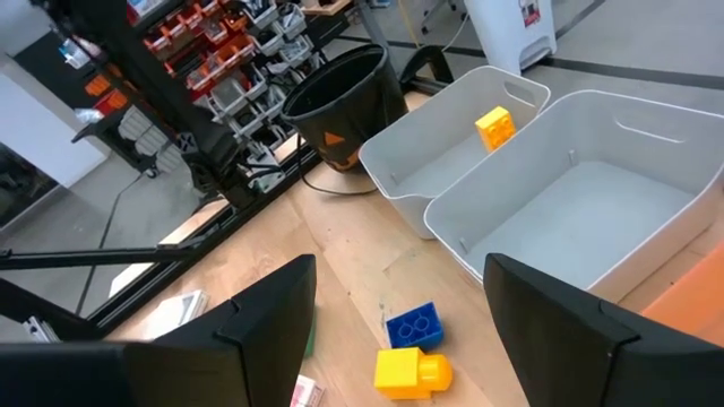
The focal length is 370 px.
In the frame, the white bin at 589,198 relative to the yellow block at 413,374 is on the right.
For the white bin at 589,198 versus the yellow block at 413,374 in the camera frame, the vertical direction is up.
